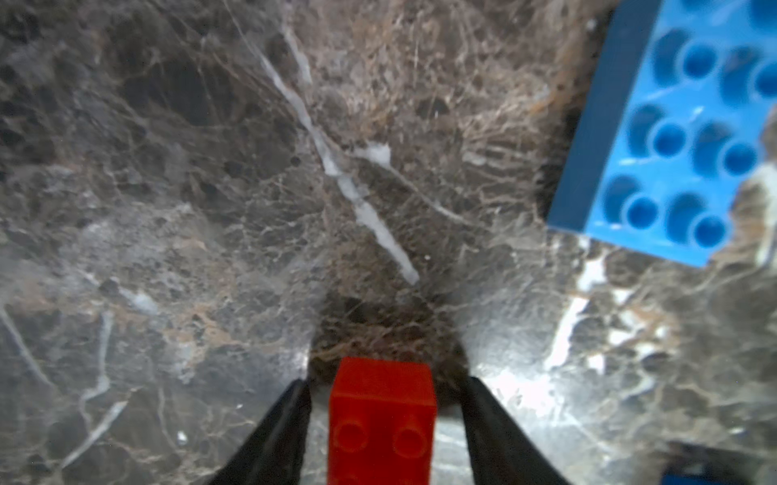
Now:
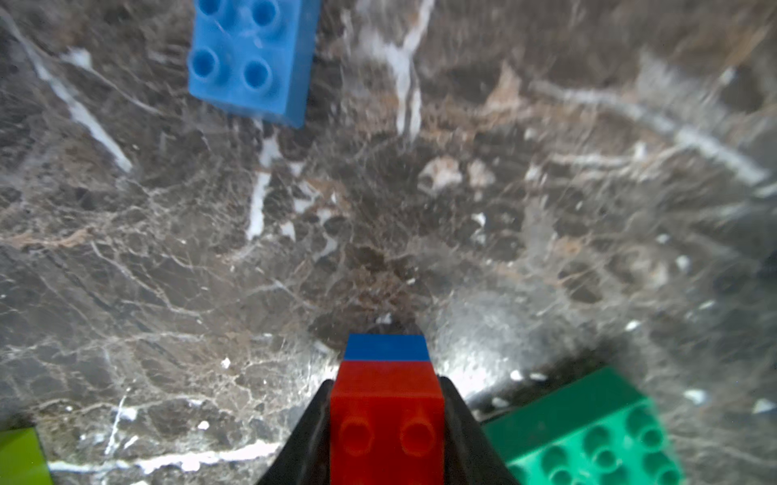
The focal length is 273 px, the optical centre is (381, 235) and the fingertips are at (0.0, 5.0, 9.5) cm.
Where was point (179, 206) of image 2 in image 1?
[468, 327]
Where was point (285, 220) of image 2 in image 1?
[595, 352]
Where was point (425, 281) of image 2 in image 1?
[756, 433]
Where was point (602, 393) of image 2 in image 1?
out of view
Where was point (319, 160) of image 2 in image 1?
[651, 288]
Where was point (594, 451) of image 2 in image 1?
out of view
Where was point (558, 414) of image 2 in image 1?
out of view
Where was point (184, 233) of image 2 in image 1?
[469, 356]
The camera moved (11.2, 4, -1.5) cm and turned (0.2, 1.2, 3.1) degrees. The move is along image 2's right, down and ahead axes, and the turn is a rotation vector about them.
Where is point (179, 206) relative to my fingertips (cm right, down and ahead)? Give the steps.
Match in image 1: (468, 327)
Lens distortion: small
With the camera's turn undone = (468, 327) rotated by (-0.2, -1.2, -3.1) degrees = (467, 323)
Shift in x = 467 - 179 = 288 px
Pixels from centre = 467 - 381 = 86 px
Depth = (focal length * move right - pixels from centre * move ahead) / shift = (273 * 11.2 - 86 * (-1.5)) / 288 = (3057.6 - (-129)) / 288 = 3186.6 / 288 = 11.1 cm
Right of the camera = (x - centre x) * depth / focal length = (179 - 381) * 11.1 / 273 = -8.2 cm
Down from the camera = (y - centre y) * depth / focal length = (206 - 235) * 11.1 / 273 = -1.2 cm
From the fingertips = (right, down, depth) - fingertips = (-8.2, -1.2, 11.1) - (0.0, 5.0, 9.5) = (-8.2, -6.2, 1.6) cm
Would the fingertips close on that exact spot? no
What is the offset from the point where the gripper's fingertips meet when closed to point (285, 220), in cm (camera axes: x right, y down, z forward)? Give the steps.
Match in image 1: (595, 352)
Lens distortion: small
With the camera's turn undone = (595, 352) rotated by (-0.2, -1.2, -3.1) degrees = (592, 340)
Shift in x = 592 - 285 = 307 px
Pixels from centre = 592 - 381 = 211 px
Depth = (focal length * move right - pixels from centre * move ahead) / shift = (273 * 11.2 - 211 * (-1.5)) / 307 = (3057.6 - (-316.5)) / 307 = 3374.1 / 307 = 11.0 cm
Right of the camera = (x - centre x) * depth / focal length = (285 - 381) * 11.0 / 273 = -3.9 cm
Down from the camera = (y - centre y) * depth / focal length = (220 - 235) * 11.0 / 273 = -0.6 cm
From the fingertips = (right, down, depth) - fingertips = (-3.9, -0.6, 11.0) - (0.0, 5.0, 9.5) = (-3.9, -5.6, 1.5) cm
Would the fingertips close on that exact spot? no
